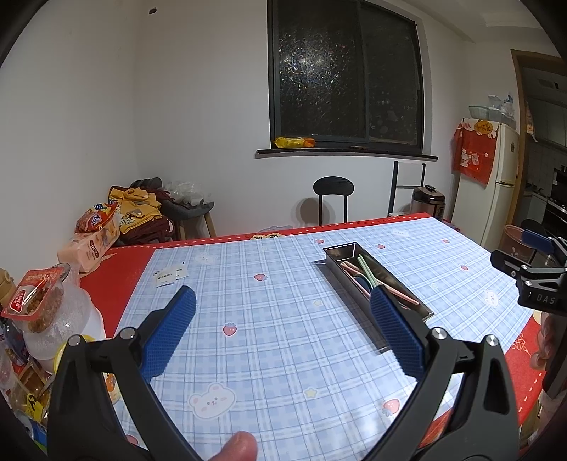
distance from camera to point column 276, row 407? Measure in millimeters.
217
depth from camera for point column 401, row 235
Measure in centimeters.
65.1
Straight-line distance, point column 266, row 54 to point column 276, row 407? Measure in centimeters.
154.9
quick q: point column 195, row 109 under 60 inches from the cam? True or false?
true
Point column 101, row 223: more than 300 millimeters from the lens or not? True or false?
true
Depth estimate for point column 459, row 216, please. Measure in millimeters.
1609
